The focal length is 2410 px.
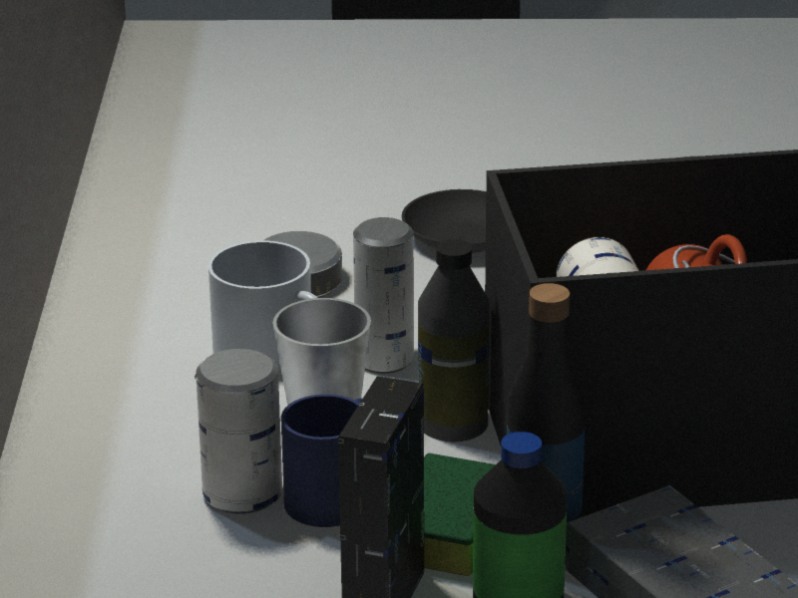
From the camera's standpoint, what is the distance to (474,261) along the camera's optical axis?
2.343 m

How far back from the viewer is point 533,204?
6.660 feet

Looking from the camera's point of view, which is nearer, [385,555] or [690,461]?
[385,555]

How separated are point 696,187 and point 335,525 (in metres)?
0.423

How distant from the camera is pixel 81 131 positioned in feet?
8.275

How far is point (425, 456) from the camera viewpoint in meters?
1.969

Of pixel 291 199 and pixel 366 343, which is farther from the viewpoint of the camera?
pixel 291 199

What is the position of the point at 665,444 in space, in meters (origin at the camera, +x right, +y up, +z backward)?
(0.214, -0.116, -1.931)

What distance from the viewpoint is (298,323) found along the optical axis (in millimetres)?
2068

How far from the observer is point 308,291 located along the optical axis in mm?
2152

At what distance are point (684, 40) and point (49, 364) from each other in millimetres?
986

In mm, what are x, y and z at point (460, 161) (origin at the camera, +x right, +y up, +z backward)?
(65, 145, -2539)

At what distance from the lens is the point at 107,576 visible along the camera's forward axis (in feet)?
6.190

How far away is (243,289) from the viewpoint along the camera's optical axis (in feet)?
6.935

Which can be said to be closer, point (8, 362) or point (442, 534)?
point (442, 534)

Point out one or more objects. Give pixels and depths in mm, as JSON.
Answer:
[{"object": "mug", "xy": [313, 456], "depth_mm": 1913}, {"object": "can", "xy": [239, 431], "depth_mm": 1919}]

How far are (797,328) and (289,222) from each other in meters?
0.680

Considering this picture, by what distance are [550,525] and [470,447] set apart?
27.1 cm
